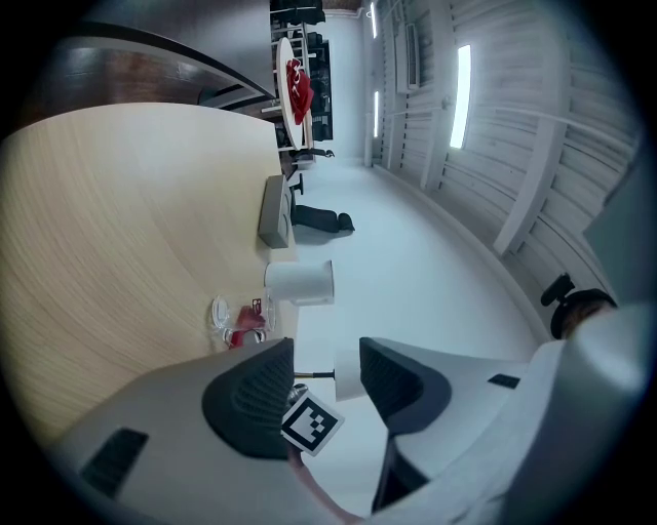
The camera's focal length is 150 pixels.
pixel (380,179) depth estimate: 348.5 centimetres
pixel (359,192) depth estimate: 278.4 centimetres
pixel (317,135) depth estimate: 346.6 centimetres
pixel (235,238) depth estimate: 34.8 centimetres
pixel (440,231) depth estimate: 171.3 centimetres
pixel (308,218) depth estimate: 161.4 centimetres
